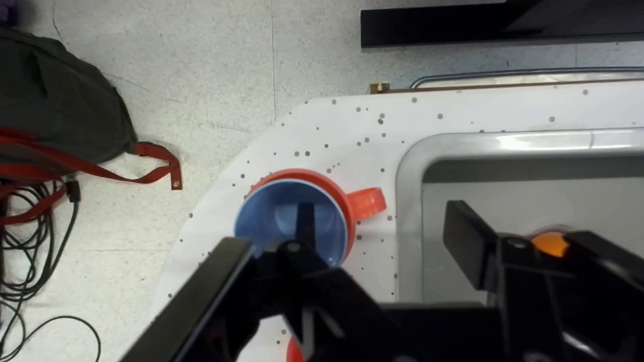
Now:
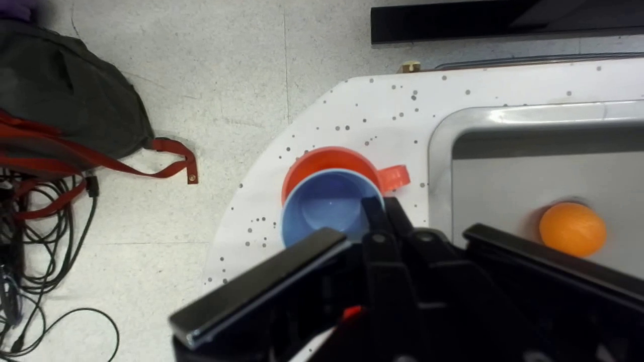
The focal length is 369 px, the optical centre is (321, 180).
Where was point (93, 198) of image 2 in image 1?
[74, 203]
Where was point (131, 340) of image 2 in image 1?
[112, 349]
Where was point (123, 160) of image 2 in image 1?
[104, 164]
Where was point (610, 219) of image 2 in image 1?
hidden
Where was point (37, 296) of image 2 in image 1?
[17, 304]
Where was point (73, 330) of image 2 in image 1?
[53, 338]
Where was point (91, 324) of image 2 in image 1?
[72, 332]
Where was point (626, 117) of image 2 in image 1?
[615, 147]
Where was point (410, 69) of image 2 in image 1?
[379, 89]
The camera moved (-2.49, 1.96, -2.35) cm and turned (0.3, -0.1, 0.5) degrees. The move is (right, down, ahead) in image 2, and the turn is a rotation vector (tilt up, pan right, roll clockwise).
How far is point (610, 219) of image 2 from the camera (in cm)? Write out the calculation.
Match in image 1: hidden, so can't triangulate
Depth by eye ≈ 28.9 cm
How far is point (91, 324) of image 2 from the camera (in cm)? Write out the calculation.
Match in image 1: (72, 332)
Lens distortion: small
Corrected for the turn = (72, 332) rotated by (-0.3, 0.1, -0.5) degrees = (74, 336)
Disparity in x = 74 − 91 = -17 px
Pixels from centre = 74 − 321 = -247 px
Depth = (focal length × move right − pixels from centre × move ahead) / disparity = (369 × (-2.49) − (-247) × (-2.35)) / (-17) = (-918.81 − 580.45) / (-17) = -1499.26 / (-17) = 88.2 cm
